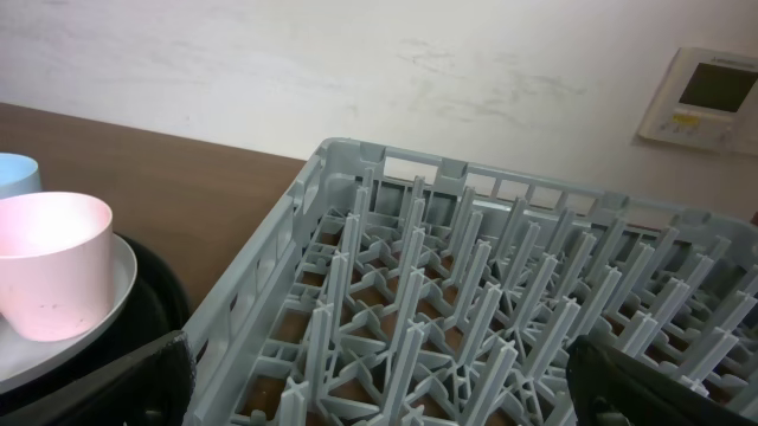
(1) How should I move, left or right, to get my gripper in line with the pink cup at (56, 236)?
Solution: left
(2) How should I move, left or right, to get my gripper in line with the light-blue cup at (19, 169)?
Solution: left
(3) Going 11 centimetres along the direction the fingers point: short of the pink cup at (56, 236) still? (yes/no)
Solution: yes
